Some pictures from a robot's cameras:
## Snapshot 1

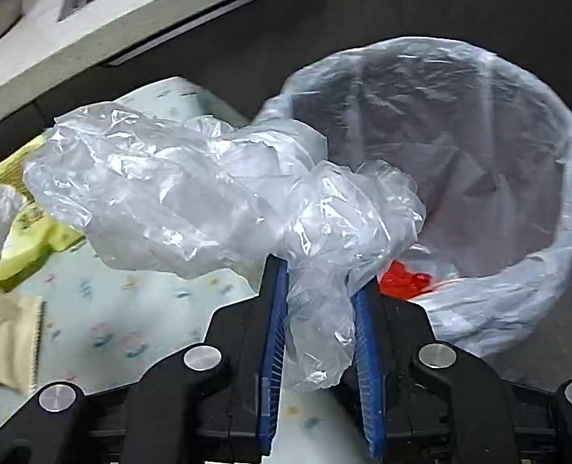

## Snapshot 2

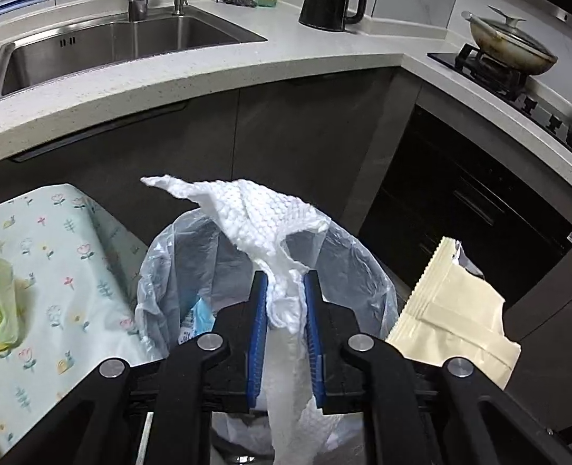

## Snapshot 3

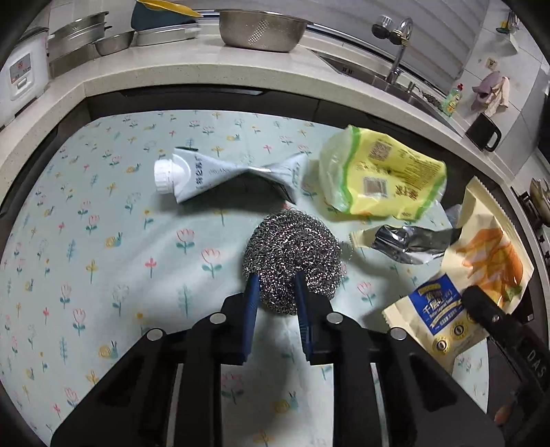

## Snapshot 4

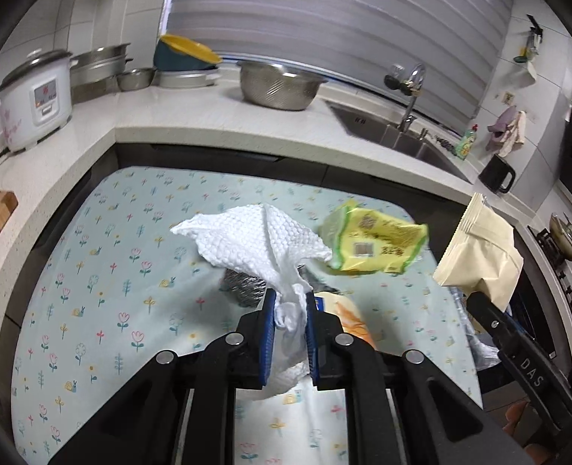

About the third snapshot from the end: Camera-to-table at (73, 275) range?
Roughly 26.3 cm
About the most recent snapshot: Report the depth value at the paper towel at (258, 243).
Roughly 14.4 cm
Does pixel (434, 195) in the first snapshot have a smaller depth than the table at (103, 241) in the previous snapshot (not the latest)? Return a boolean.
False
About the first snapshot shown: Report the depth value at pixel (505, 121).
Roughly 35.4 cm
